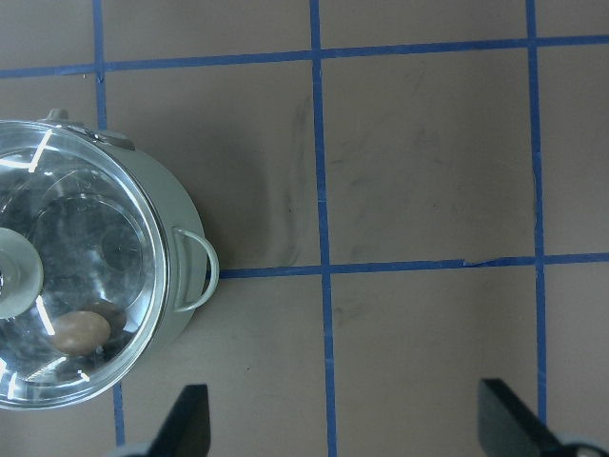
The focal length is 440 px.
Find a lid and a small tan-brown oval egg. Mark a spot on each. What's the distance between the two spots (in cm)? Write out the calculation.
Lid: pixel (83, 266), depth ≈ 45.5 cm
Small tan-brown oval egg: pixel (81, 330), depth ≈ 44.0 cm
Gap in the image plane ≈ 6.4 cm
Depth gap = 45.5 - 44.0 = 1.5 cm
Total distance = √(gap in the image plane² + depth gap²) = √(6.4² + 1.5²) = 6.6 cm
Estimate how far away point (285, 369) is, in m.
0.496
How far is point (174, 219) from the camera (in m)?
0.393
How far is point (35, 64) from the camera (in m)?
0.489
